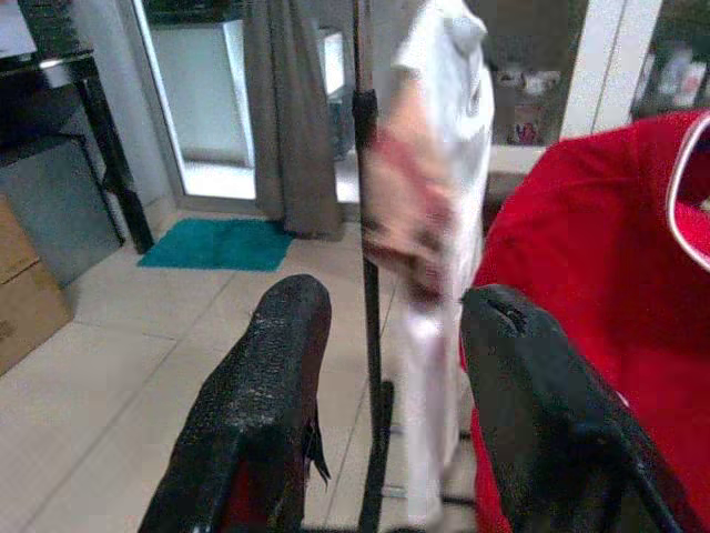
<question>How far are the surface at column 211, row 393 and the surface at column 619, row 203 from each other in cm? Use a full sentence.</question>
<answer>The surface at column 619, row 203 lies at a distance from the surface at column 211, row 393 of about 27.9 cm.</answer>
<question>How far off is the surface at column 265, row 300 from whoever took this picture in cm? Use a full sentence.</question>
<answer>From where the picture was taken, the surface at column 265, row 300 is about 8.4 cm away.</answer>
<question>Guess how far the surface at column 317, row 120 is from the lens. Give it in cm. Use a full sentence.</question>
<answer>The estimated depth of the surface at column 317, row 120 from the camera is 121.3 cm.</answer>
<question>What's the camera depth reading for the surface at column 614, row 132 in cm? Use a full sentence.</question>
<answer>The distance between the lens and the surface at column 614, row 132 is 27.6 cm.</answer>
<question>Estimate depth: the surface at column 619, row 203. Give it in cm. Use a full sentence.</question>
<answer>The distance from the camera to the surface at column 619, row 203 comes out to 27.2 cm.</answer>
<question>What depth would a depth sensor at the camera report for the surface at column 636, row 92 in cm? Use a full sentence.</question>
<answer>From the lens, the surface at column 636, row 92 is about 88.4 cm away.</answer>
